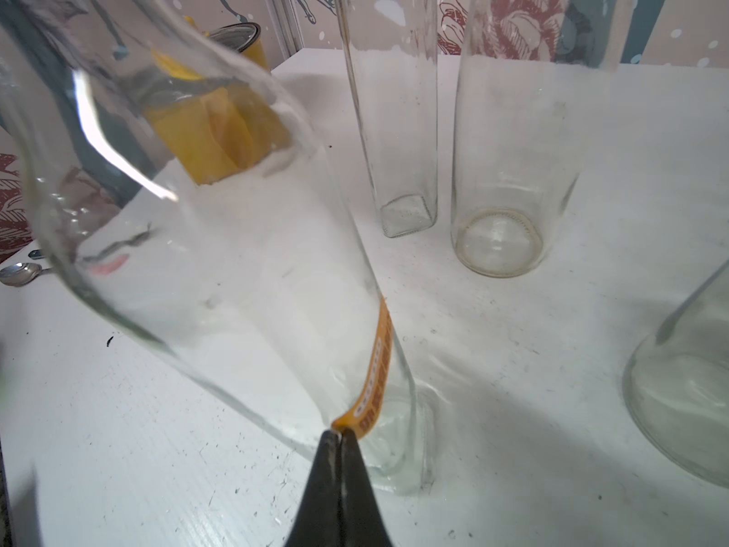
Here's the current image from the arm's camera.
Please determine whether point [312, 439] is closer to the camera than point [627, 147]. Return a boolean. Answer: true
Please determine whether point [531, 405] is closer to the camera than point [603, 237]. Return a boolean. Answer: true
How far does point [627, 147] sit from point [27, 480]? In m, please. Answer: 0.592 meters
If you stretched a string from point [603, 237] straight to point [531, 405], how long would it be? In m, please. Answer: 0.147 meters
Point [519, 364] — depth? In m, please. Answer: 0.217 meters
